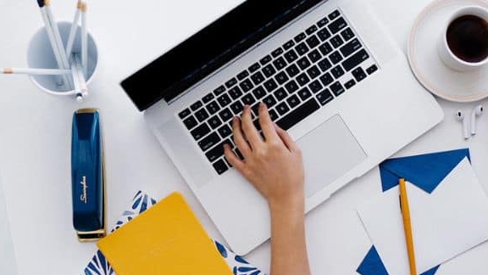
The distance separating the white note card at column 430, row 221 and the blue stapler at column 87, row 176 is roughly 18.8 inches.
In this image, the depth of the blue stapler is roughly 37.8 inches.
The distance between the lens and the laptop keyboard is 39.0 inches.
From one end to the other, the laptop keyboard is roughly 10.6 inches.
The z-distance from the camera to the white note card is 39.7 inches.
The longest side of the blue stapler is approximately 6.9 inches.
